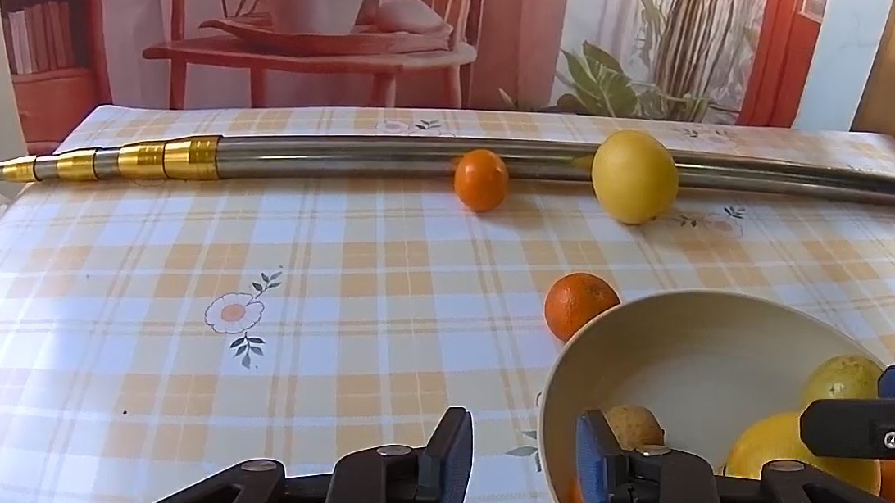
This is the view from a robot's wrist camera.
**Tell me if the orange @ (479,173) would slide into a 2 cm opening without touching the sides.
[A] No [B] Yes**
[A] No

**teleop here, will the lemon @ (634,173) fit between the pads at 4 cm open?
[A] Yes [B] No**
[B] No

**Depth reading at the long metal pole?
[A] 170.7 cm [B] 61.3 cm [C] 36.7 cm [D] 102.3 cm**
[C] 36.7 cm

**distance from camera to the orange @ (479,173)?
[A] 12.7 cm [B] 37.5 cm [C] 21.8 cm [D] 7.4 cm**
[B] 37.5 cm

